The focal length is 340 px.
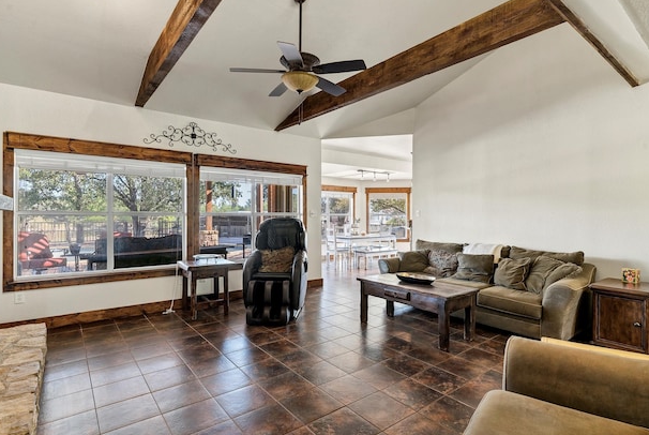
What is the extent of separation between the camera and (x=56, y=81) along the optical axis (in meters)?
3.64

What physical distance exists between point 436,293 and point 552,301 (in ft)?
3.68

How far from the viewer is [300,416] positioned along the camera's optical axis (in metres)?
2.18

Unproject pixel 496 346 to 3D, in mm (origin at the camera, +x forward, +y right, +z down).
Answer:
(3318, 1685, 1264)

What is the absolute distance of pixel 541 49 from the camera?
14.1 feet

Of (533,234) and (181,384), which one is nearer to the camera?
(181,384)

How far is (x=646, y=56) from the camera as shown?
295cm

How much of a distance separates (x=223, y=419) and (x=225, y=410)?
93mm

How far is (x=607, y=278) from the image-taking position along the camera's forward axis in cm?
365

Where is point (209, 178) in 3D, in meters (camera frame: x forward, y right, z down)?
(5.02, -1.69, -0.57)

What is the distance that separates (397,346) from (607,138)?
3.22 metres

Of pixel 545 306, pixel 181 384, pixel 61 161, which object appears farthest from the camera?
pixel 61 161

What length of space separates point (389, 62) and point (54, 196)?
4.16 metres

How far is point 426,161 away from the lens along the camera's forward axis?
5.86 meters

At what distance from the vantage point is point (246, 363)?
9.61 feet

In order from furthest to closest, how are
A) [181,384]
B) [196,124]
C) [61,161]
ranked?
[196,124]
[61,161]
[181,384]

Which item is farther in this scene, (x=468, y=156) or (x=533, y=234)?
(x=468, y=156)

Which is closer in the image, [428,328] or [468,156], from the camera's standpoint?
[428,328]

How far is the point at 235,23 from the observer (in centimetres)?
316

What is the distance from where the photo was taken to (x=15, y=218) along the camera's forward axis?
12.0 feet

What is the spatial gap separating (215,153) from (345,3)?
2.77 m

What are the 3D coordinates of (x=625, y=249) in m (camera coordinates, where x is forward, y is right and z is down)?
(3.56, 3.18, 0.33)

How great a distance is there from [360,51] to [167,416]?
3810 millimetres
